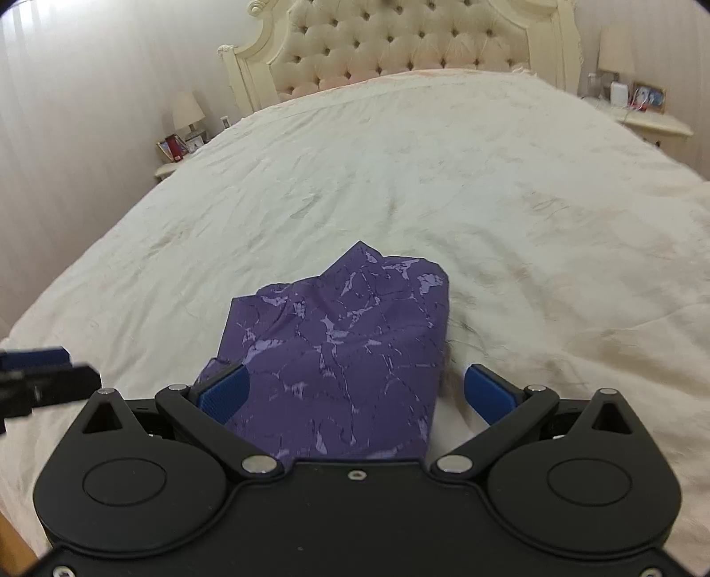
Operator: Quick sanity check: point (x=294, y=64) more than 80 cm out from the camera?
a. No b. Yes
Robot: b
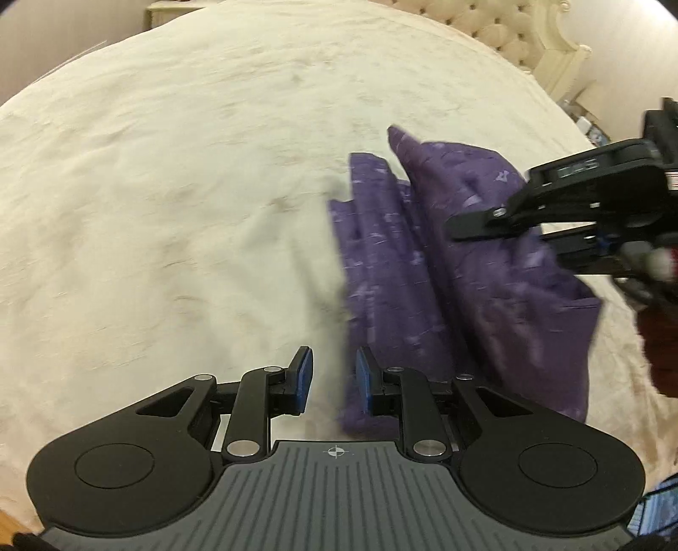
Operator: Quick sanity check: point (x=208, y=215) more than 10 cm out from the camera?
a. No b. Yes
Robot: b
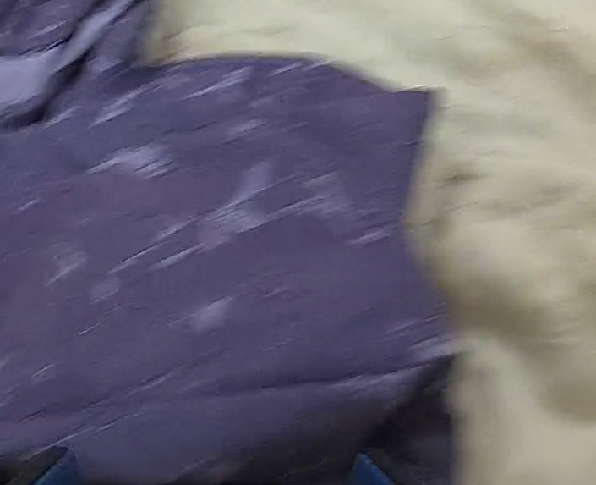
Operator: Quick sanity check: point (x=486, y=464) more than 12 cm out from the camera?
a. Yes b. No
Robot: a
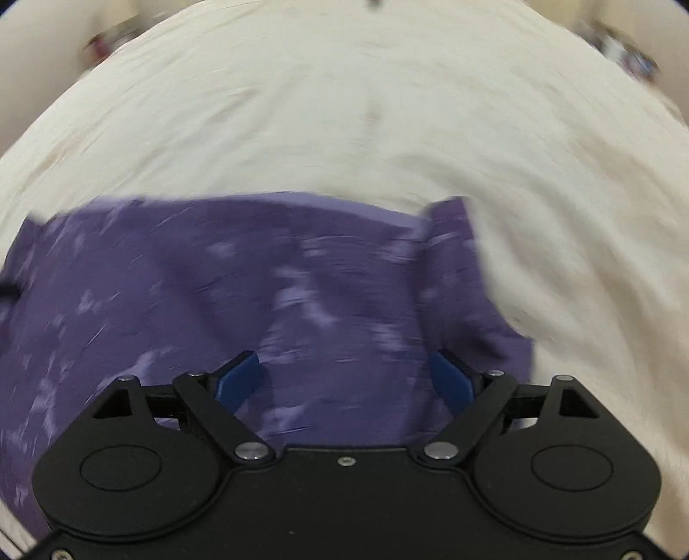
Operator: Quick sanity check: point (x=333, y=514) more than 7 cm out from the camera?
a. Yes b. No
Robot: b
